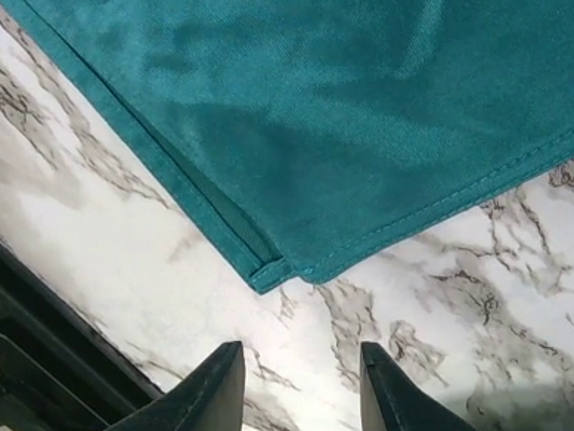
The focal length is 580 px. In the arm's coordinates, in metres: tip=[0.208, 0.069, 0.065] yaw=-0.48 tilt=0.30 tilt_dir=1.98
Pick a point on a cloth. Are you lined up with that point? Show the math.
Cloth: at (328, 84)
Where the gripper would land: (341, 243)
Offset right in the picture ~ -0.004 m
Offset up in the picture ~ 0.052 m
Picture right, in the arm's axes = (cos(yaw), sin(yaw)) = (cos(-0.48), sin(-0.48)) = (0.887, -0.462)
Picture up, in the arm's axes = (-sin(yaw), cos(yaw)) = (0.462, 0.887)
Move = offset right * picture right + offset up * picture up = -0.004 * (0.887, -0.462) + 0.052 * (0.462, 0.887) = (0.020, 0.048) m
Goal = tip + move = (0.208, 0.069) + (0.020, 0.048) = (0.228, 0.117) m
Distance to move = sqrt(0.020**2 + 0.048**2) = 0.052 m
Lined up (within 0.02 m)? 0.052 >= 0.02, so no
